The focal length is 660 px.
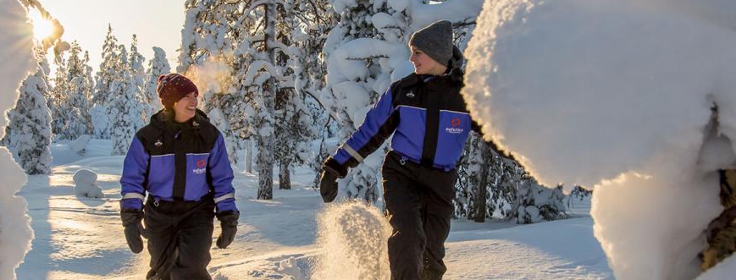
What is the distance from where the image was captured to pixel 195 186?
496cm

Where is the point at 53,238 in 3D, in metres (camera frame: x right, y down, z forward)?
(-4.80, 1.50, 9.79)

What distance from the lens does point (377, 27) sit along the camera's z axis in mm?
11049

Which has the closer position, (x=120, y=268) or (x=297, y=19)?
(x=120, y=268)

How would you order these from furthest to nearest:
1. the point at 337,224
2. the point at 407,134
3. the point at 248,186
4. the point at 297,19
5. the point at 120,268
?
the point at 248,186 → the point at 297,19 → the point at 120,268 → the point at 337,224 → the point at 407,134

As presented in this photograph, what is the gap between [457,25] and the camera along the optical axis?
1014cm

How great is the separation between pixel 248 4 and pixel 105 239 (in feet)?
31.6

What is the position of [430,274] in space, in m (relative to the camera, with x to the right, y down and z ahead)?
(0.45, 0.97, 4.77)

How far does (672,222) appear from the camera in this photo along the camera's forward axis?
1205 mm

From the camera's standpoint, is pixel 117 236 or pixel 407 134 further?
pixel 117 236

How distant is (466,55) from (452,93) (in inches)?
132

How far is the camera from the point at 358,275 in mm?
5406

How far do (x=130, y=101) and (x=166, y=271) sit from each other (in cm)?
5480

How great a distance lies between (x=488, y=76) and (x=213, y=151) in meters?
4.18

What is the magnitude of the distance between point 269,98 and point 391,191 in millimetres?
14105

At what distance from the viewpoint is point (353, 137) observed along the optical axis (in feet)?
15.6

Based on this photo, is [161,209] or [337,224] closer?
[161,209]

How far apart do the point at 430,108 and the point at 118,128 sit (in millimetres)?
54309

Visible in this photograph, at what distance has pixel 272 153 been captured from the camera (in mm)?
18536

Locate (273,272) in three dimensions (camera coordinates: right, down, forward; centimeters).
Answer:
(-95, 133, 652)

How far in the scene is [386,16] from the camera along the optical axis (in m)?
11.0

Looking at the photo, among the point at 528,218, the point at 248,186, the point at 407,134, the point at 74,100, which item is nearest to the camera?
the point at 407,134

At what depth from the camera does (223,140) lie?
17.5ft
